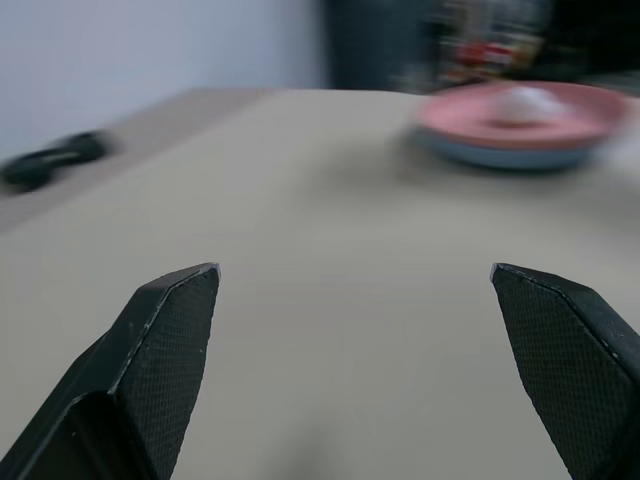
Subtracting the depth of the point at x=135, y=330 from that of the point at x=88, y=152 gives 42 cm.
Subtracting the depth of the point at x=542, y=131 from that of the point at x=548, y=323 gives -31 cm.
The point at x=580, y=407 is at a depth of 7 cm.
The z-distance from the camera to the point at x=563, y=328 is 7 cm.
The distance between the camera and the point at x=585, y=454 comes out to 7 cm.
